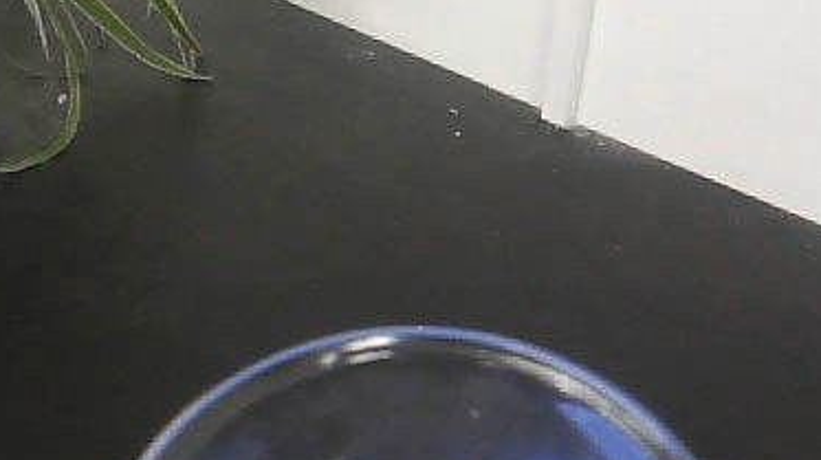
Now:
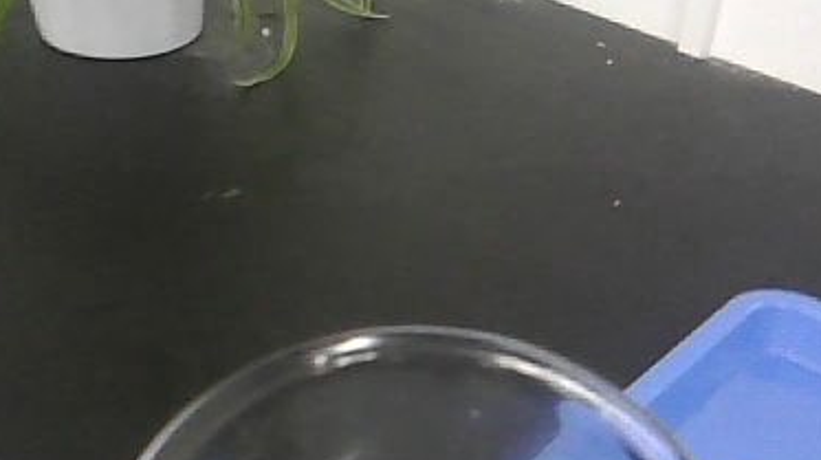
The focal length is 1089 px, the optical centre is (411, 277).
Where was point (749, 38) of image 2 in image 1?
[616, 106]
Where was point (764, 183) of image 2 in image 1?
[606, 293]
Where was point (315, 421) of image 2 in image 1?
moved
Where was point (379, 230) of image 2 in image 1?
[123, 365]
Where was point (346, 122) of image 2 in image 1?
[127, 215]
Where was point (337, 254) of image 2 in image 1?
[59, 402]
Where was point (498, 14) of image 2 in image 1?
[345, 72]
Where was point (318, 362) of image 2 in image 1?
moved
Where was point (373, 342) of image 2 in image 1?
moved
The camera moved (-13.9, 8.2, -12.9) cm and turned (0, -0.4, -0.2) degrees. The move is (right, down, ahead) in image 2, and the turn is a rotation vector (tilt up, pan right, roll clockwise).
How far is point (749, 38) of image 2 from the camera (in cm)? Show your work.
Match in image 1: (616, 106)
Lens distortion: small
Corrected for the turn = (616, 106) rotated by (0, 0.4, 0.2) degrees = (624, 107)
Shift in x = 624 - 749 = -125 px
Pixels from centre = 624 - 411 = 213 px
Depth = (focal length * move right - pixels from centre * move ahead) / shift = (1089 * (-13.9) - 213 * (-12.9)) / (-125) = (-15137.1 - (-2747.7)) / (-125) = -12389.4 / (-125) = 99.1 cm
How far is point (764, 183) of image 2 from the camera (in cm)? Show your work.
Match in image 1: (606, 293)
Lens distortion: small
Corrected for the turn = (606, 293) rotated by (0, 0.4, 0.2) degrees = (614, 294)
Shift in x = 614 - 764 = -150 px
Pixels from centre = 614 - 411 = 203 px
Depth = (focal length * move right - pixels from centre * move ahead) / shift = (1089 * (-13.9) - 203 * (-12.9)) / (-150) = (-15137.1 - (-2618.7)) / (-150) = -12518.4 / (-150) = 83.5 cm
